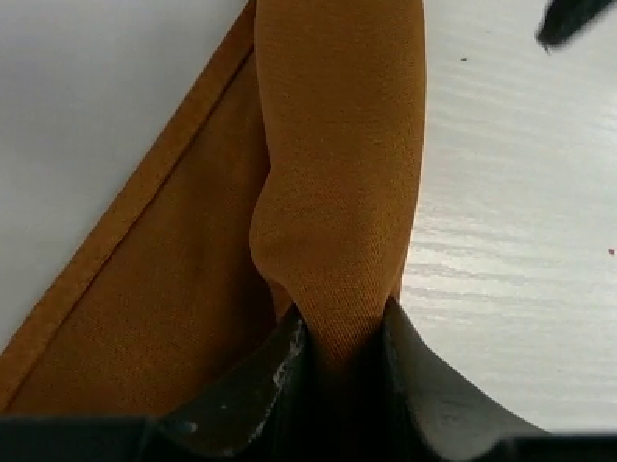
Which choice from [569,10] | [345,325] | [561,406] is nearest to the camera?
[569,10]

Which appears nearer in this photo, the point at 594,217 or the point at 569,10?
the point at 569,10

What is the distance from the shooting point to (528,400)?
170 mm

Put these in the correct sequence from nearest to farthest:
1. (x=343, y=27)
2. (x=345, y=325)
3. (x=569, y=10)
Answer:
(x=569, y=10) < (x=345, y=325) < (x=343, y=27)

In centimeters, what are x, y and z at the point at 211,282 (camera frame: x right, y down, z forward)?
(-2.3, 1.2, 15.0)

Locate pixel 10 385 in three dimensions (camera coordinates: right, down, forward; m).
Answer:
(-0.067, 0.035, 0.141)

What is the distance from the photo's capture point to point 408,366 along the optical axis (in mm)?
105

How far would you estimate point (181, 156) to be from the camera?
158 millimetres

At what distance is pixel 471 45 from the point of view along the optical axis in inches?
7.37

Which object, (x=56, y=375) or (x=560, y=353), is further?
(x=560, y=353)

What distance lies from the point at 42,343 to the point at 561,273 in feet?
0.47

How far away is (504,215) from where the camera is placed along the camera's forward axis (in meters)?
0.18

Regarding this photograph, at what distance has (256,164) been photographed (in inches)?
6.16

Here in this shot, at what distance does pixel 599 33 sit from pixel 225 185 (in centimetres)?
13.8

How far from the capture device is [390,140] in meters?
0.14

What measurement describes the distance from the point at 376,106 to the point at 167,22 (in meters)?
0.07

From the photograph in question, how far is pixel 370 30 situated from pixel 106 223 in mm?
79

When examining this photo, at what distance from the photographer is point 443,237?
17.3 centimetres

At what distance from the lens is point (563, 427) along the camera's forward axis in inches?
6.70

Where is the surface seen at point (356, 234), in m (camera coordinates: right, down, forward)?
(0.010, 0.001, 0.130)

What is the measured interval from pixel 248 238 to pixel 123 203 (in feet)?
0.10

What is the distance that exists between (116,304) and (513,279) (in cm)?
10.9

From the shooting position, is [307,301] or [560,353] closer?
[307,301]
